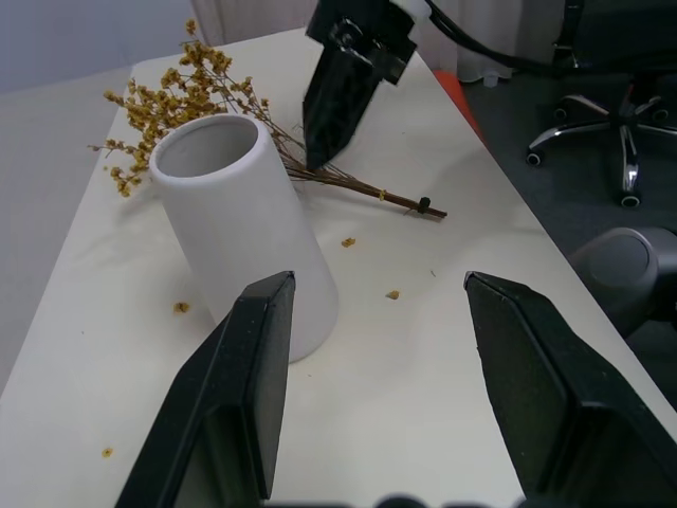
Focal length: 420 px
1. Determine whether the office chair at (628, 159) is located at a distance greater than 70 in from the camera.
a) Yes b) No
b
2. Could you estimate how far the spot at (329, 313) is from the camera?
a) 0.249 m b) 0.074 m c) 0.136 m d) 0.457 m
a
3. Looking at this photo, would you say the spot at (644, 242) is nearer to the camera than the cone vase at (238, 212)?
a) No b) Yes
a
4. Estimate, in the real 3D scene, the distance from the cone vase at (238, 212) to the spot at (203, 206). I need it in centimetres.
1.4 cm
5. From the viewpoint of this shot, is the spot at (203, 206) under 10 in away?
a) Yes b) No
a
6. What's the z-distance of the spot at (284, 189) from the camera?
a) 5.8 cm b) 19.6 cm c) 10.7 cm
b
